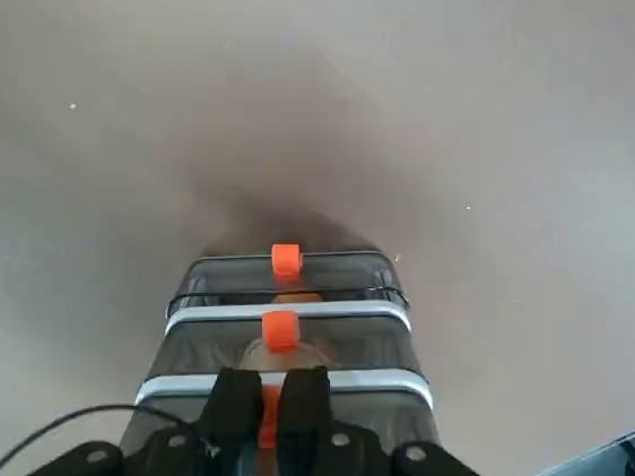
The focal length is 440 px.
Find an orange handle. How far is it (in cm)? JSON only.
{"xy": [278, 330], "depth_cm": 20.2}
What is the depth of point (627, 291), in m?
0.281
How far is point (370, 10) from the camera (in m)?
0.206
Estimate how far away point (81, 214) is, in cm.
26.2
